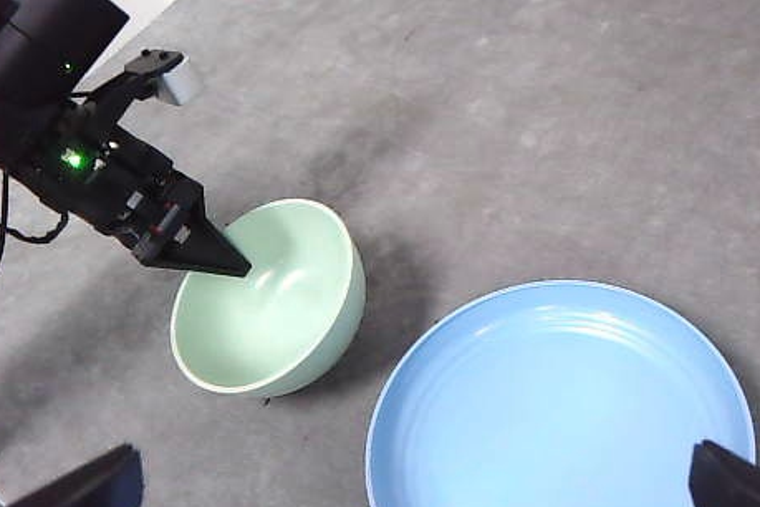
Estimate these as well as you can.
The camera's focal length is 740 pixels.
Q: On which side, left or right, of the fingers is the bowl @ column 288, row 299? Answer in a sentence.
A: In the photo, the bowl @ column 288, row 299 is found to the left of the gripper.
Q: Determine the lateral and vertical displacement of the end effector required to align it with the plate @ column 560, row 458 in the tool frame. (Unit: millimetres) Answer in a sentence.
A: To line the gripper up with the plate @ column 560, row 458 in its own frame, it should move 77 mm right and 159 mm down.
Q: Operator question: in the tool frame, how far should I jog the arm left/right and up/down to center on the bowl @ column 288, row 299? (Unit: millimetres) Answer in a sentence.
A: To center the bowl @ column 288, row 299 on the tool axis, the gripper moves 88 mm left and 123 mm down.
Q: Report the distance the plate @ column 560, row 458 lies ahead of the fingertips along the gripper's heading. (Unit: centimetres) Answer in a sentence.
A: Along the gripper's pointing direction, the plate @ column 560, row 458 lies ahead of the fingertips by 23.7 cm.
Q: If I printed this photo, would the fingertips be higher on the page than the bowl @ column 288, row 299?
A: No.
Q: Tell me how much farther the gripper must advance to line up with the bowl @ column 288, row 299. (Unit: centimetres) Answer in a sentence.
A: Along the tool axis, the bowl @ column 288, row 299 sits beyond the tool tip by 37.6 cm.
